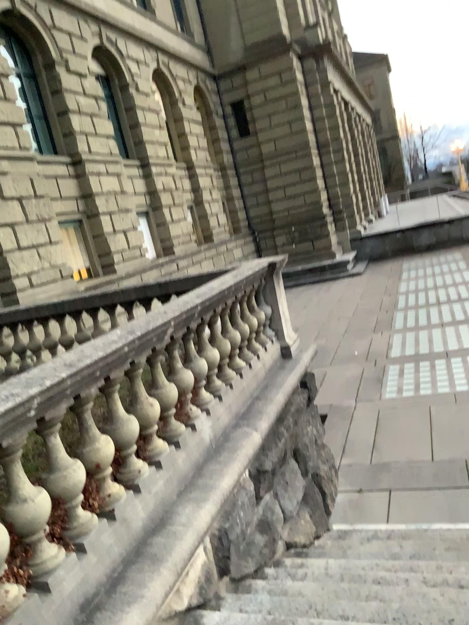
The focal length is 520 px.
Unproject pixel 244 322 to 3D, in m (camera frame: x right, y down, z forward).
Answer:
(0.10, 0.16, 4.88)

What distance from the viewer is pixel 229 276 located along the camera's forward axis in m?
4.59

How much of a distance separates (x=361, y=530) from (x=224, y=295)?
248 cm

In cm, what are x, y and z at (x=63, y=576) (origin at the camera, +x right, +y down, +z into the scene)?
(-75, 120, 229)

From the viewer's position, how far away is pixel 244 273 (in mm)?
4754

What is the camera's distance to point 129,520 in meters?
2.73

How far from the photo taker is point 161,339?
3391mm

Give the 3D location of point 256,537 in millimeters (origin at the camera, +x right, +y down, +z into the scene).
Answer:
(163, 1628, 3646)

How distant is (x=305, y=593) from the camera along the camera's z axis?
3.13m

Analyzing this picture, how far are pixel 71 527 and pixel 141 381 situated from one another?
959mm

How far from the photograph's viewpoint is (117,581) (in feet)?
8.13

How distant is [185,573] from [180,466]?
0.68m

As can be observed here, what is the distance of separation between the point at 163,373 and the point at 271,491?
1370 mm

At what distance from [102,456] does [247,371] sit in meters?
2.15

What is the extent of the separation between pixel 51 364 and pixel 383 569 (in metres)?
2.62

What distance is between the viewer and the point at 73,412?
258cm

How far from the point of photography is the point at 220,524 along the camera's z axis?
324 cm

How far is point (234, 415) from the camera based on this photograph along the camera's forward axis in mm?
4152
